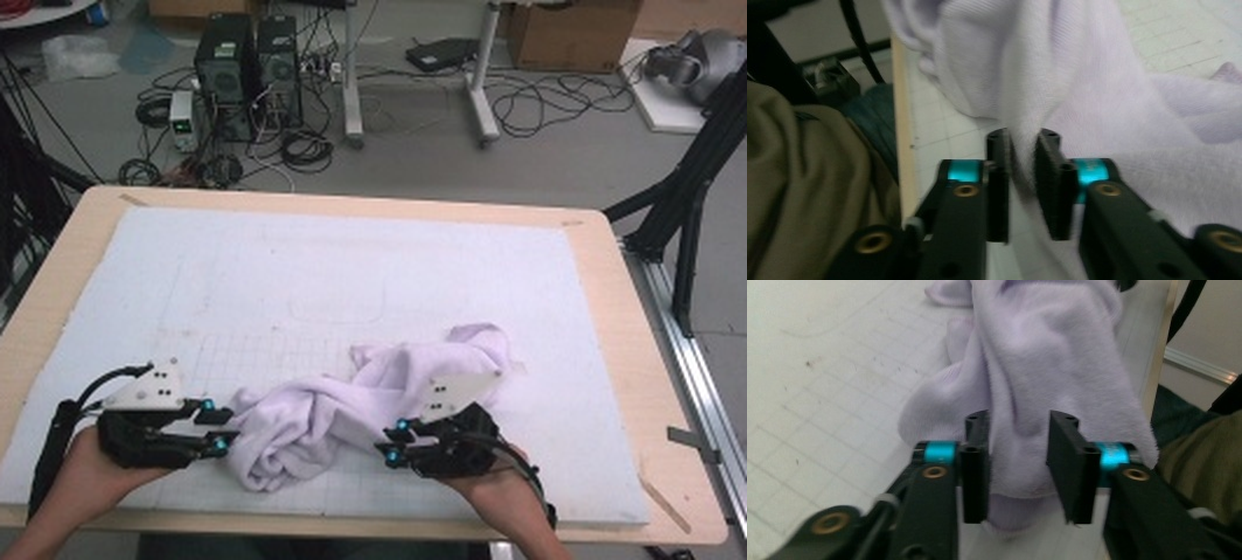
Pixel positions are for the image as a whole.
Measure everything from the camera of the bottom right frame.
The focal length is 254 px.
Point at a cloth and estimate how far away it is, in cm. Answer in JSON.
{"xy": [1051, 368], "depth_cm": 13.1}
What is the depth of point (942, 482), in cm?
6.5
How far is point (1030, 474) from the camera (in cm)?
11.1
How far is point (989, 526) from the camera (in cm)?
14.6
